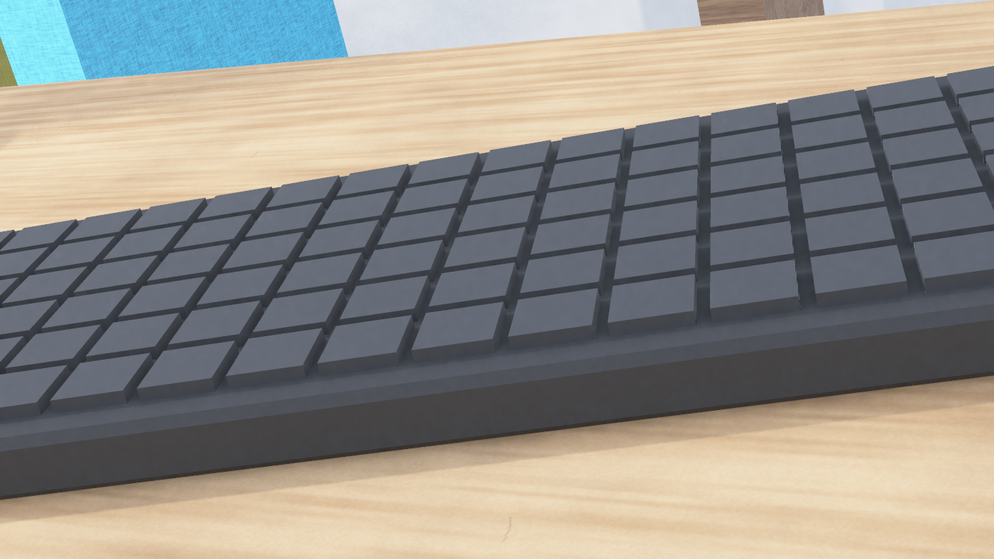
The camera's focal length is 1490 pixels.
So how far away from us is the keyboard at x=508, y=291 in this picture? ~11.8 inches.
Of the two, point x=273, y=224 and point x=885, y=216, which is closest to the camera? Point x=885, y=216.
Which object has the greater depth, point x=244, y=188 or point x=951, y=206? Point x=244, y=188.
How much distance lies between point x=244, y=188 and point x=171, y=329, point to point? ~5.5 inches.
